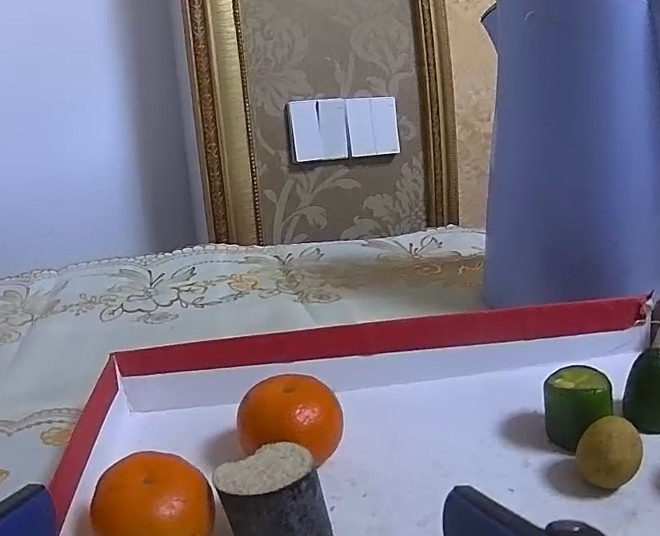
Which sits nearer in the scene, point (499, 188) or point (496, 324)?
point (496, 324)

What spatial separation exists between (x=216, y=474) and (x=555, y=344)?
8.28 inches

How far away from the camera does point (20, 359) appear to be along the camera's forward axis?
1.167ft

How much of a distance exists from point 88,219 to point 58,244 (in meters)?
0.061

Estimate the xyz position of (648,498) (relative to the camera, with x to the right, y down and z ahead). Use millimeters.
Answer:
(137, 90, 206)

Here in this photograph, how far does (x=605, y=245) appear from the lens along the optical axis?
34.6 centimetres

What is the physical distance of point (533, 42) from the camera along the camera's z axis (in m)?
0.347

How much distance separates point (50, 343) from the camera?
14.95 inches

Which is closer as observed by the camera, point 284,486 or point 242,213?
point 284,486

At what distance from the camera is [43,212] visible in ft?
2.669

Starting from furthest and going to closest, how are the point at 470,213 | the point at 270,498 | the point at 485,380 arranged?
the point at 470,213, the point at 485,380, the point at 270,498

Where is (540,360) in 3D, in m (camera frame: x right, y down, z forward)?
(0.119, 0.048, 0.314)

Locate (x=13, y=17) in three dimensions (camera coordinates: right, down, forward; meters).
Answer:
(-0.449, -0.391, 0.728)

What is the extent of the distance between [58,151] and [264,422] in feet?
2.392

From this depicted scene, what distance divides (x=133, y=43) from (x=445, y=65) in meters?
0.489

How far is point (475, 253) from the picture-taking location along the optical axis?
0.547 metres

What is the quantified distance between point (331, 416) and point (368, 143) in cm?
70.7

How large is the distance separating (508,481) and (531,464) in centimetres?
1.7

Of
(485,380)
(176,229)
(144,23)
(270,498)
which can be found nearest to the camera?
(270,498)

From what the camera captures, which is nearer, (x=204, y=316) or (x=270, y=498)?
(x=270, y=498)

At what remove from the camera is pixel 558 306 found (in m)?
0.315

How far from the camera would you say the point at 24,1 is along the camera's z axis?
28.68 inches

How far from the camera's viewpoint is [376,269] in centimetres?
50.9
